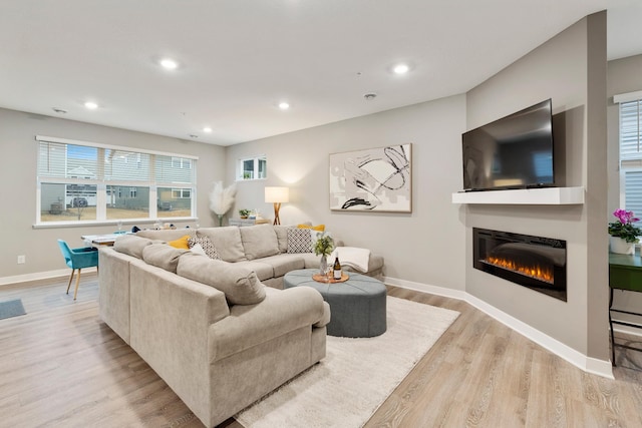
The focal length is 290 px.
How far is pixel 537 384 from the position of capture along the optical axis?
80.0 inches

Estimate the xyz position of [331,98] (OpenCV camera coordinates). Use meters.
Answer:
(0.14, -1.56, 3.90)

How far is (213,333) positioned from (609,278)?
307cm

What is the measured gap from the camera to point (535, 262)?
2721mm

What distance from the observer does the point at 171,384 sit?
5.99 ft

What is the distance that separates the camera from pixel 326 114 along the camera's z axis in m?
4.60

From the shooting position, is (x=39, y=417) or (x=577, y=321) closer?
(x=39, y=417)

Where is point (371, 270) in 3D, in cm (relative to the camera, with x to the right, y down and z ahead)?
(72, 79, 407)

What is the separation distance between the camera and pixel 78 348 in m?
2.50

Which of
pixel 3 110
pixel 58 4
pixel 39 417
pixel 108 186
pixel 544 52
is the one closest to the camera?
pixel 39 417

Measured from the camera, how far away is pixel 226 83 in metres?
3.41

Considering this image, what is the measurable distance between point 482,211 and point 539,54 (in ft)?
5.38

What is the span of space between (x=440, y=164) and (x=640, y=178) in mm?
1877

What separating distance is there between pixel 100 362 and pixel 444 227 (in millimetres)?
3899

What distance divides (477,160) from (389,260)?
188 centimetres

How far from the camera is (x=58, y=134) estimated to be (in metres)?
4.79

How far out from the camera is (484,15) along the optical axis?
2.20 m

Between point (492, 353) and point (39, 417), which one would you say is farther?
point (492, 353)

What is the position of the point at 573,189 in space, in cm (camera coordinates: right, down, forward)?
(194, -19, 222)

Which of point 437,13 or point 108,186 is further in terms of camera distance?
point 108,186

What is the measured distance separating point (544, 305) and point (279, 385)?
2425mm

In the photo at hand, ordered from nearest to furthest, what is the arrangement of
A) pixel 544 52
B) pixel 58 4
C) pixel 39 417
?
pixel 39 417 → pixel 58 4 → pixel 544 52

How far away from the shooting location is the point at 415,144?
411 cm
